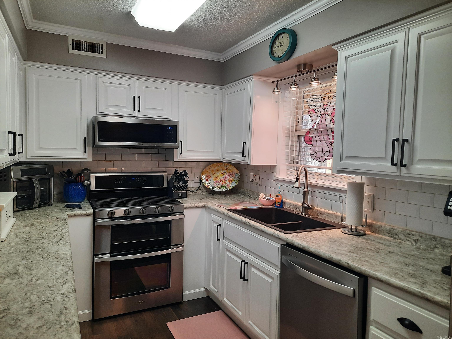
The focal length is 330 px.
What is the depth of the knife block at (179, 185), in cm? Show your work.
Edge pixels: (177, 168), (177, 198)
Actual span ≈ 31.0 cm
Apparent span = 198 - 168 = 30 px
Depth = focal length · actual span / apparent span = 330 · 31.0 / 30 = 341.0 cm
